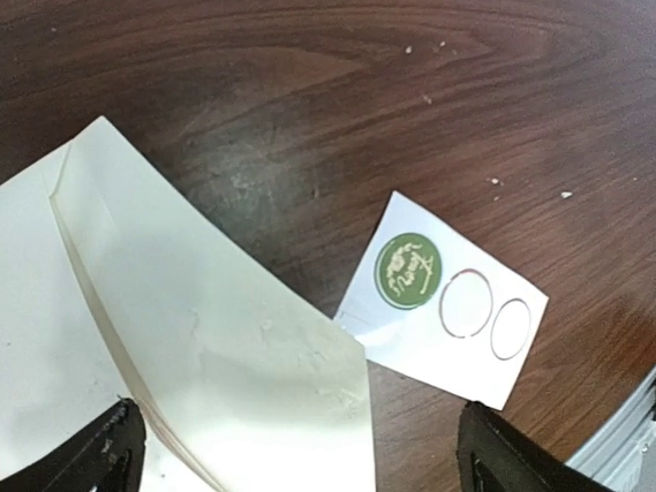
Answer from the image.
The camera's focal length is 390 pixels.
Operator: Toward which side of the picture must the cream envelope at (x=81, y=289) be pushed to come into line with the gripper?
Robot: right
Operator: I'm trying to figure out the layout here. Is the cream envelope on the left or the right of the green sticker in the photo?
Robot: left
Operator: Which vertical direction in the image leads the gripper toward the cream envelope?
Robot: up
